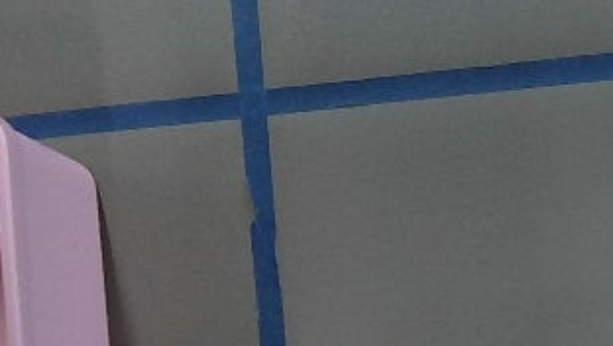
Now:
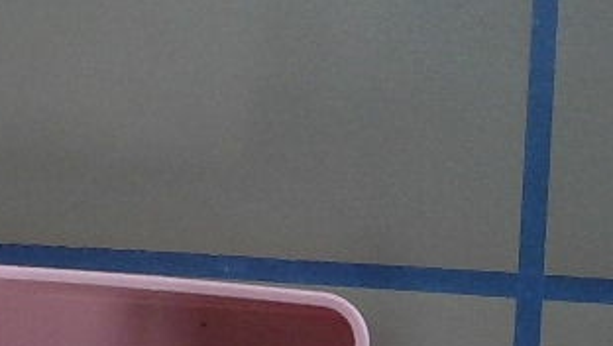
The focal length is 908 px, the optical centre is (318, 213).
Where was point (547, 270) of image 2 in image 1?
[267, 84]
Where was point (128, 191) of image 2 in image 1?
out of view
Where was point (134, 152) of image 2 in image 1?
out of view
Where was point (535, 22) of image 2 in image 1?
out of view
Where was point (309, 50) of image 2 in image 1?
out of view
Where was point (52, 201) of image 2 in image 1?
out of view
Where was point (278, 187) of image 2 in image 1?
out of view
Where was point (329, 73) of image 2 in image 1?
out of view
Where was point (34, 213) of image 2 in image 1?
out of view
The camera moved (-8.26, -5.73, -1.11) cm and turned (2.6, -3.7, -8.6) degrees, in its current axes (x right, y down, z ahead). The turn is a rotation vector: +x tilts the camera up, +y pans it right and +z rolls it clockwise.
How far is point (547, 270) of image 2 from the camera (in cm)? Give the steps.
Same point in image 1: (267, 84)
Lens distortion: small
With the camera's turn undone = (267, 84) rotated by (-2.6, 3.7, 8.6) degrees = (342, 124)
Disparity in x = 342 - 547 = -205 px
Pixels from centre = 342 - 318 = 24 px
Depth = (focal length * move right - pixels from centre * move ahead) / disparity = (908 * (-8.26) - 24 * (-1.11)) / (-205) = (-7500.08 - (-26.64)) / (-205) = -7473.44 / (-205) = 36.5 cm
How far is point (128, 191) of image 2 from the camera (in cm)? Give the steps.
Same point in image 1: out of view, so can't triangulate
Estimated depth ~ 39.0 cm
